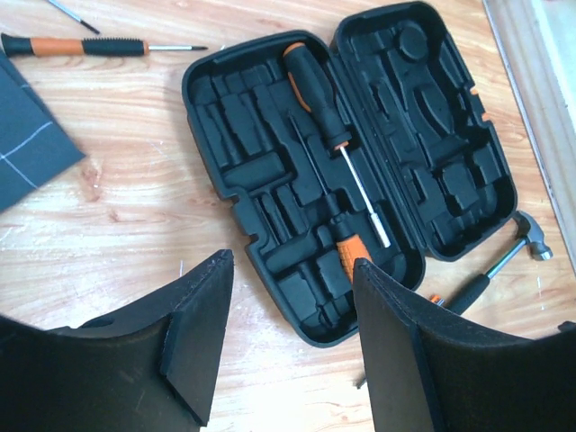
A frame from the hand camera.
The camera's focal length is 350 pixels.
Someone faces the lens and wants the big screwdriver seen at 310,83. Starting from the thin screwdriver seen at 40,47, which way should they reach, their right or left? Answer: left
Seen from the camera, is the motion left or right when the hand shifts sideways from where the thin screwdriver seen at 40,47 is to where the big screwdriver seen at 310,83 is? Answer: right
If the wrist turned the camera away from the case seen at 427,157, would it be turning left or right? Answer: left
